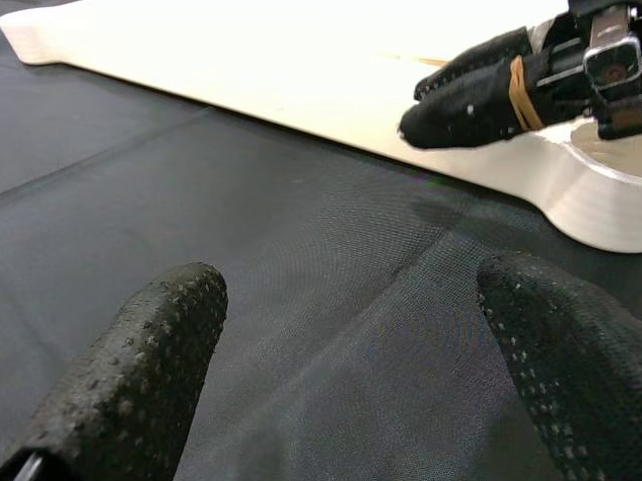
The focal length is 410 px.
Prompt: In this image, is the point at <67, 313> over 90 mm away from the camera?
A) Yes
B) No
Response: A)

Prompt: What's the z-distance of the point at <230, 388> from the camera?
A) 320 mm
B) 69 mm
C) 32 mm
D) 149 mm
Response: D)

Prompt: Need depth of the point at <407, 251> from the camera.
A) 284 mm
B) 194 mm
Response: B)

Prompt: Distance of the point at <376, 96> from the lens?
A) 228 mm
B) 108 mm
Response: A)

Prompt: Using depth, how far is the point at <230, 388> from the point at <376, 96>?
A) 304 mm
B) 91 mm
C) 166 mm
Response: C)

